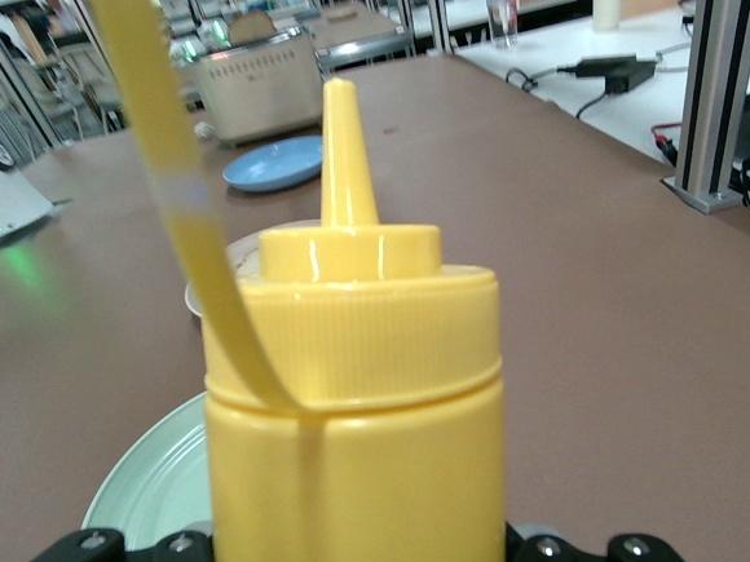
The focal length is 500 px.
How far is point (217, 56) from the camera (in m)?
0.955
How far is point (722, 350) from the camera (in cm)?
36.0
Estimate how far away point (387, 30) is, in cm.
221.0
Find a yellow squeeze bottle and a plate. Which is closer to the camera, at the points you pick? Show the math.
Yellow squeeze bottle: at (357, 496), depth ≈ 8.0 cm
Plate: at (282, 164), depth ≈ 86.5 cm
Comparison: 8.0 < 86.5
Closer: yellow squeeze bottle
